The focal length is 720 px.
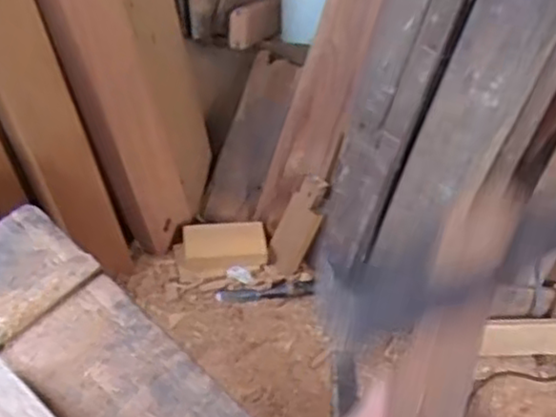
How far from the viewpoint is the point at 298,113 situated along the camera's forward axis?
1.276 m

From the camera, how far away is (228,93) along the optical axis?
144.7cm

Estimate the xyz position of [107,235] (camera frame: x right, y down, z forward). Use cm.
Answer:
(-31.5, 5.0, 133.1)

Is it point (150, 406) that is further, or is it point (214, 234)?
point (214, 234)

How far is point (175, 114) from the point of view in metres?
1.347

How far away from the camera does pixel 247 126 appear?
4.740 feet

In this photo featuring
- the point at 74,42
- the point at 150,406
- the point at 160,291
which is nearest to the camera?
the point at 150,406

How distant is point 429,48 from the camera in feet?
3.654

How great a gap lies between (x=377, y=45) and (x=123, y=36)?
410 millimetres

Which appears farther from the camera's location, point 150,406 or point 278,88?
point 278,88

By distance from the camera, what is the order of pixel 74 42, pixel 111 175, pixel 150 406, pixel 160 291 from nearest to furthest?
pixel 150 406 < pixel 74 42 < pixel 111 175 < pixel 160 291

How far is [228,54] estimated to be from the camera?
142.0 centimetres

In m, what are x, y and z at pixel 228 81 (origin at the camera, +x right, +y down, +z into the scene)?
(-0.099, -0.252, 1.437)

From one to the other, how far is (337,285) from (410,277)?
0.471 feet

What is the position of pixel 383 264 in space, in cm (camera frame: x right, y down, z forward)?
(20.2, 10.7, 136.3)

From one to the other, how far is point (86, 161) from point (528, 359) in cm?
88.0

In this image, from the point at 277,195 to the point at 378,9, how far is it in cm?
43.7

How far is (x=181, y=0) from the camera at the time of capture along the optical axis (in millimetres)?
1489

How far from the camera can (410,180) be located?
1.250m

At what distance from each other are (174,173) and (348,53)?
1.393 ft

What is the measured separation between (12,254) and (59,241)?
0.056 m

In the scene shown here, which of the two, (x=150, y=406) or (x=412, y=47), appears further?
(x=412, y=47)

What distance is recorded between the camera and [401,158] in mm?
1225
